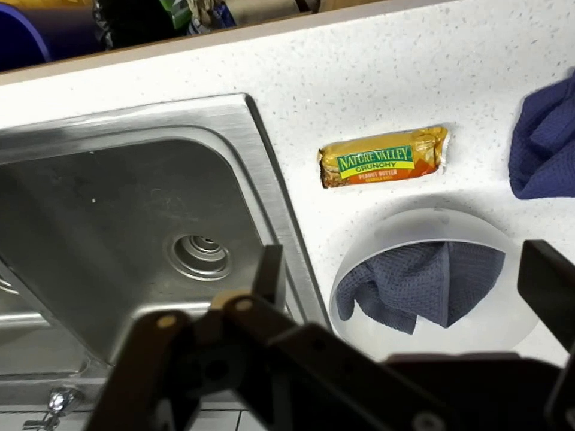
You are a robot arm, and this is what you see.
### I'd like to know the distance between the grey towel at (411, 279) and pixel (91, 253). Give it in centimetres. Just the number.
44.4

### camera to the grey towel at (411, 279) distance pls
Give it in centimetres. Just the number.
40.4

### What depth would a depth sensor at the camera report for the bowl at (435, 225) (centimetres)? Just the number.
39.4

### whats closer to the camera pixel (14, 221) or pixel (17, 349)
pixel (14, 221)

